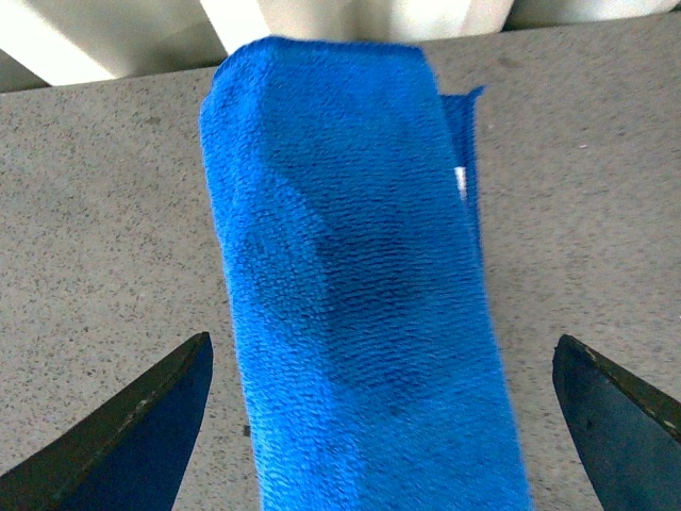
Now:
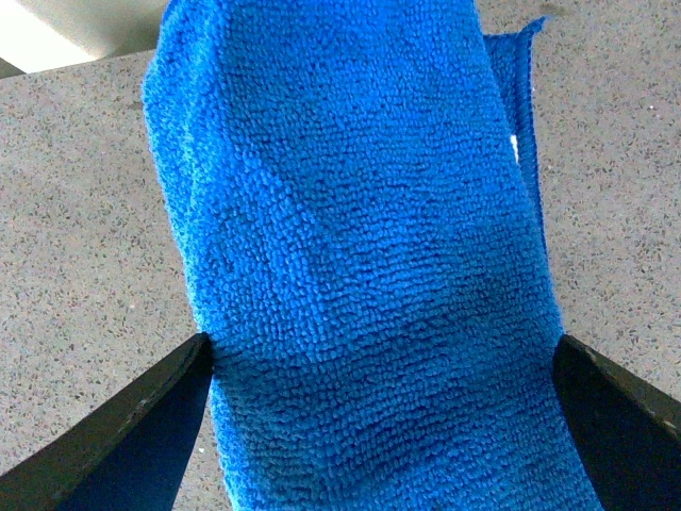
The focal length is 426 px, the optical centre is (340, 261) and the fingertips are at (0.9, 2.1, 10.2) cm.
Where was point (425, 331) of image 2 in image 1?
[391, 298]
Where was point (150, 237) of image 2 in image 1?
[161, 235]
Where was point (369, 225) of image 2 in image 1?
[357, 225]
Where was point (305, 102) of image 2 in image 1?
[316, 140]
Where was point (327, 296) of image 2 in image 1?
[328, 270]
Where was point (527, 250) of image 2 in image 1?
[464, 249]
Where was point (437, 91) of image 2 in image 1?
[405, 136]
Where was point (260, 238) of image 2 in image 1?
[283, 231]
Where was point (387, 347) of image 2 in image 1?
[365, 306]
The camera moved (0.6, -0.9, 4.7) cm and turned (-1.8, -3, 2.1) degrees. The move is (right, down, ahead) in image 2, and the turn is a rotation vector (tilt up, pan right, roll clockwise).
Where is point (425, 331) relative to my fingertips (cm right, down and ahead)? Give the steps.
In image 1: (391, 298)
Lens distortion: small
Without the rotation = (391, 298) rotated by (1.8, 3, -2.1) degrees = (415, 282)
Parallax in y = 282 − 331 = -49 px
Pixels from centre = 282 − 261 = 21 px
Depth = (focal length × move down − pixels from centre × move ahead) / parallax = (426 × (-0.9) − 21 × 4.7) / (-49) = (-383.4 − 98.7) / (-49) = -482.1 / (-49) = 9.8 cm
Right of the camera = (x − centre x) × depth / focal length = (425 − 340) × 9.8 / 426 = 2.0 cm
Down from the camera = (y − centre y) × depth / focal length = (331 − 261) × 9.8 / 426 = 1.6 cm
From the fingertips = (right, down, depth) − fingertips = (2.0, 1.6, 9.8) − (0.9, 2.1, 10.2) = (1.1, -0.5, -0.4) cm
Would the fingertips close on that exact spot? yes
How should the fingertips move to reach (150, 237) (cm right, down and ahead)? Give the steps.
In image 1: (161, 235)
Lens distortion: small
Without the rotation = (161, 235) rotated by (1.8, 3, -2.1) degrees = (185, 228)
Parallax in x = 185 − 150 = 35 px
Pixels from centre = 185 − 340 = -155 px
Depth = (focal length × move right − pixels from centre × move ahead) / parallax = (426 × 0.6 − (-155) × 4.7) / 35 = (255.6 − (-728.5)) / 35 = 984.1 / 35 = 28.1 cm
Right of the camera = (x − centre x) × depth / focal length = (150 − 340) × 28.1 / 426 = -12.5 cm
Down from the camera = (y − centre y) × depth / focal length = (237 − 261) × 28.1 / 426 = -1.6 cm
From the fingertips = (right, down, depth) − fingertips = (-12.5, -1.6, 28.1) − (0.9, 2.1, 10.2) = (-13.4, -3.7, 17.9) cm
Would the fingertips close on that exact spot? no
